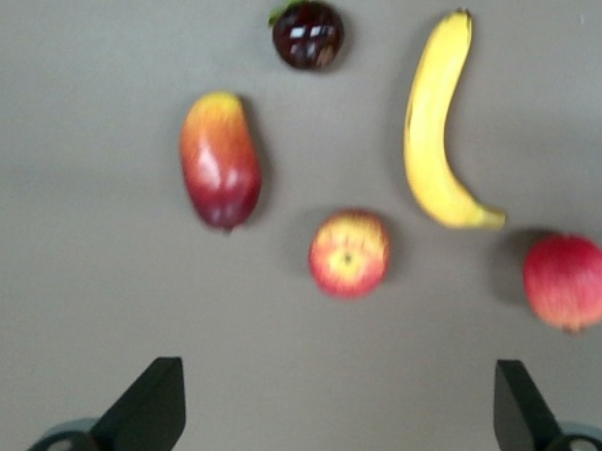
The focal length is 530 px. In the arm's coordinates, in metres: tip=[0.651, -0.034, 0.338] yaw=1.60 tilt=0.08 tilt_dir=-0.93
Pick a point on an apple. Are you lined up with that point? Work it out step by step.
Apple: at (347, 252)
Where the gripper would land: (385, 205)
Gap right in the image ≈ -0.029 m
Gap up in the image ≈ -0.028 m
Image right, in the arm's axes = (cos(yaw), sin(yaw)) = (cos(1.60), sin(1.60)) = (-0.029, 1.000)
Image up, in the arm's axes = (-sin(yaw), cos(yaw)) = (-1.000, -0.029)
Move = gap right * image right + gap up * image up = -0.029 * (-0.029, 1.000) + (-0.028) * (-1.000, -0.029) = (0.029, -0.028) m
Target = tip + move = (0.651, -0.034) + (0.029, -0.028) = (0.680, -0.062) m
Length of the move = sqrt(0.029^2 + (-0.028)^2) = 0.040 m
Lined up (within 0.02 m)? 0.040 >= 0.02, so no
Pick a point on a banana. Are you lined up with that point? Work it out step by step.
Banana: at (433, 127)
Where the gripper would land: (385, 205)
Gap right in the image ≈ 0.044 m
Gap up in the image ≈ 0.073 m
Image right, in the arm's axes = (cos(yaw), sin(yaw)) = (cos(1.60), sin(1.60)) = (-0.029, 1.000)
Image up, in the arm's axes = (-sin(yaw), cos(yaw)) = (-1.000, -0.029)
Move = gap right * image right + gap up * image up = 0.044 * (-0.029, 1.000) + 0.073 * (-1.000, -0.029) = (-0.074, 0.042) m
Target = tip + move = (0.651, -0.034) + (-0.074, 0.042) = (0.577, 0.008) m
Length of the move = sqrt((-0.074)^2 + 0.042^2) = 0.085 m
Lined up (within 0.02 m)? 0.085 >= 0.02, so no
